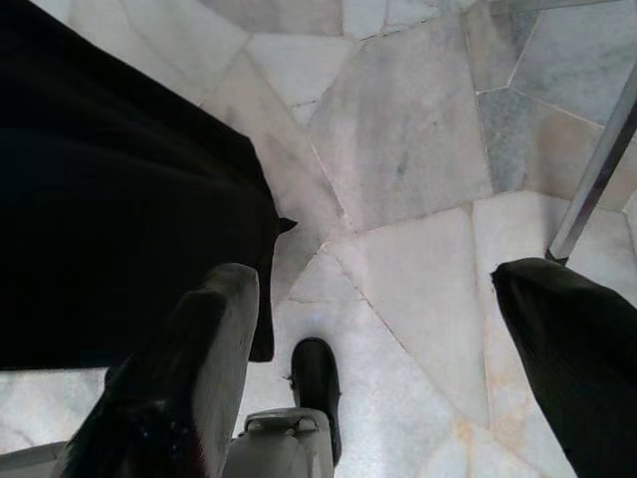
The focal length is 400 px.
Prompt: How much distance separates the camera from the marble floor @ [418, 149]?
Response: The camera is 25.5 inches from the marble floor @ [418, 149].

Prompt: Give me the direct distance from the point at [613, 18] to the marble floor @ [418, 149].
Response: About 14.6 inches, straight-line.

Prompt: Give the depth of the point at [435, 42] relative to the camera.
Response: Somewhere near 26.0 inches.

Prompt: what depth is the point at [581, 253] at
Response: 24.1 inches, roughly.

